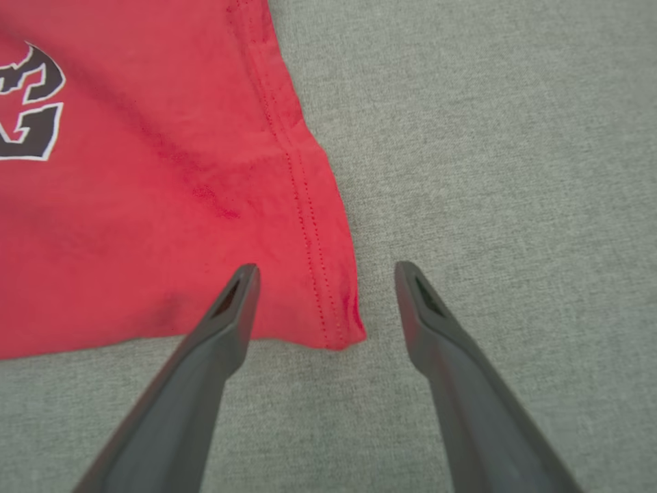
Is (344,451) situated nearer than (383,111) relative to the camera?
Yes

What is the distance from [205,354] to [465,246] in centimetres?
11.1

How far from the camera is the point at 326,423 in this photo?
130 millimetres

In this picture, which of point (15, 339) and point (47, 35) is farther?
point (47, 35)

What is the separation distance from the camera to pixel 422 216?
0.484ft

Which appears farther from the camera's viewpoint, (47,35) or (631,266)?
(47,35)

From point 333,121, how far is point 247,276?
0.101 metres

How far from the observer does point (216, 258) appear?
14.0cm

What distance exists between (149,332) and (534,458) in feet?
0.446

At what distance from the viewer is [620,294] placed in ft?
0.434

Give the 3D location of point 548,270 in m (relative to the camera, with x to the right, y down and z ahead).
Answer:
(0.088, 0.010, 0.137)

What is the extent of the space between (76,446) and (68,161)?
134 mm

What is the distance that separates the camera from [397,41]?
0.595 feet

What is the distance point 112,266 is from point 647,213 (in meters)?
0.228

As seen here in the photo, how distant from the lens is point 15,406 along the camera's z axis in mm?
137

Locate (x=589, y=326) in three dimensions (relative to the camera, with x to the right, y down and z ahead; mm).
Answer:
(99, 31, 130)

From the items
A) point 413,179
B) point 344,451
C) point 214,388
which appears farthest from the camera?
point 413,179

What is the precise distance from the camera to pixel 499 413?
62mm

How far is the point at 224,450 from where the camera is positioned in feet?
0.424

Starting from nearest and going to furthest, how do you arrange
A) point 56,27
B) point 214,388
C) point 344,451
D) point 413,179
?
1. point 214,388
2. point 344,451
3. point 413,179
4. point 56,27

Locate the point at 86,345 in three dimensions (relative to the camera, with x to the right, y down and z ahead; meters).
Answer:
(-0.103, 0.042, 0.138)

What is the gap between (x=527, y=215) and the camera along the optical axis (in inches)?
5.68

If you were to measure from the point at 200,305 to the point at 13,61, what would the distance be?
0.726 ft
